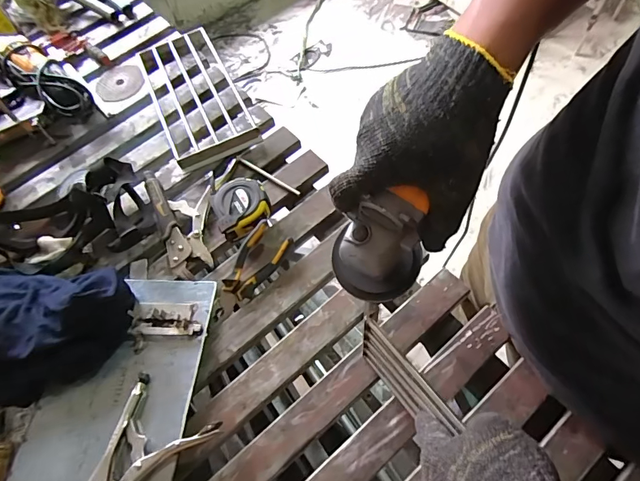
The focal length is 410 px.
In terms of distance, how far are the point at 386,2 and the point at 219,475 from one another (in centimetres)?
229.1

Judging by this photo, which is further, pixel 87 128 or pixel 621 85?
pixel 87 128

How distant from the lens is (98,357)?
541 millimetres

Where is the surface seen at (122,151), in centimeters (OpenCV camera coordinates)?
(-35.4, -16.0, 74.6)

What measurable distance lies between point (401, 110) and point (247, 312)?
37.9cm

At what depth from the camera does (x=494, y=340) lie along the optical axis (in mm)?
531

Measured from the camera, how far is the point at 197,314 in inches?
22.69

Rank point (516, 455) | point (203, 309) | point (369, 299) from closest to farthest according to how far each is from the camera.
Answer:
1. point (516, 455)
2. point (369, 299)
3. point (203, 309)

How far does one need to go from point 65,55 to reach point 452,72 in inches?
34.48

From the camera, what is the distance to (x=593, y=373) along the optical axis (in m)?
0.333

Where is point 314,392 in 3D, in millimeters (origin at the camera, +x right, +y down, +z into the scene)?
(-7, 195, 524)

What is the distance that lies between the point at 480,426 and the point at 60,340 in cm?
48.4

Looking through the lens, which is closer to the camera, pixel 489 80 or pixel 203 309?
pixel 489 80

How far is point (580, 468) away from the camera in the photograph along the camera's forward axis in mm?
454

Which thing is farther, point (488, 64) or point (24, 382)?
point (24, 382)

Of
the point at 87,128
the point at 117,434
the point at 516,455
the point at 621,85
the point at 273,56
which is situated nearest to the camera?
the point at 621,85

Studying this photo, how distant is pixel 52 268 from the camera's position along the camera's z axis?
60.7cm

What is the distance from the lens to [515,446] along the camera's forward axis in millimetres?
314

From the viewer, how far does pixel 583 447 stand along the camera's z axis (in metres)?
0.463

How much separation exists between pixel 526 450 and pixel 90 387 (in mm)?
510

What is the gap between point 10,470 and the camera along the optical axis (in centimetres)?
50.5

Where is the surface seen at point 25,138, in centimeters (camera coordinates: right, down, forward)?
(-54.3, -18.8, 77.0)

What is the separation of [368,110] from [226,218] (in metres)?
0.333
